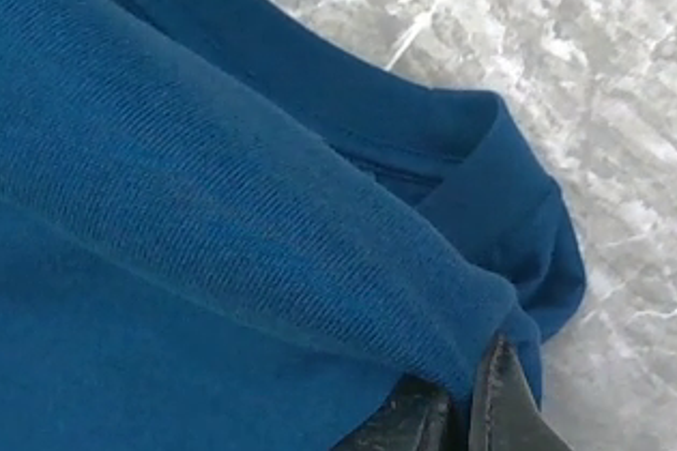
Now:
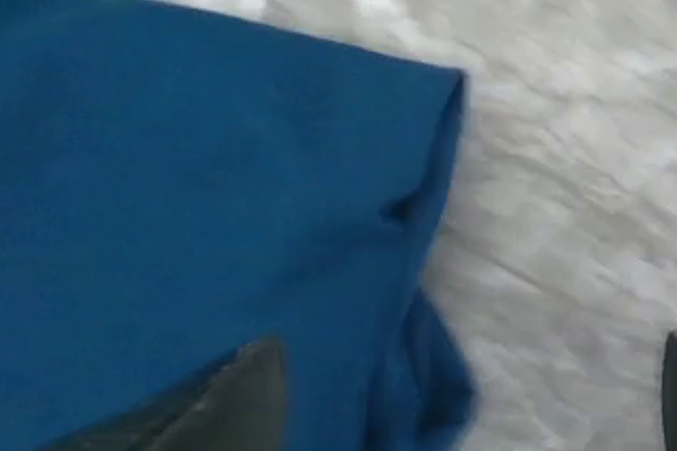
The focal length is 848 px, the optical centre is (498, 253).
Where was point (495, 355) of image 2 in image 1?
[647, 219]
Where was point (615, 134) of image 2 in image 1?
out of view
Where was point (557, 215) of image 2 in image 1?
out of view
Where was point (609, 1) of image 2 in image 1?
out of view
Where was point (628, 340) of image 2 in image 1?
out of view
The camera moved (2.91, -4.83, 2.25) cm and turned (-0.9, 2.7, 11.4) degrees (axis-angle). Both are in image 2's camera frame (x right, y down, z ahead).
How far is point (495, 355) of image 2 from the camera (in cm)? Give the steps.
Match in image 1: (647, 219)
Lens distortion: small
Without the rotation = (647, 219) rotated by (0.9, -2.7, -11.4) degrees = (596, 181)
Shift in y = 181 − 355 = -174 px
Pixels from centre = 181 − 253 = -72 px
Depth = (focal length × move down − pixels from centre × move ahead) ÷ shift = (848 × (-4.83) − (-72) × 2.25) ÷ (-174) = (-4095.84 − (-162)) ÷ (-174) = -3933.84 ÷ (-174) = 22.6 cm
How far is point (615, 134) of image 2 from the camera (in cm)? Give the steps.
Match in image 1: out of view, so can't triangulate
Depth ≈ 23.0 cm
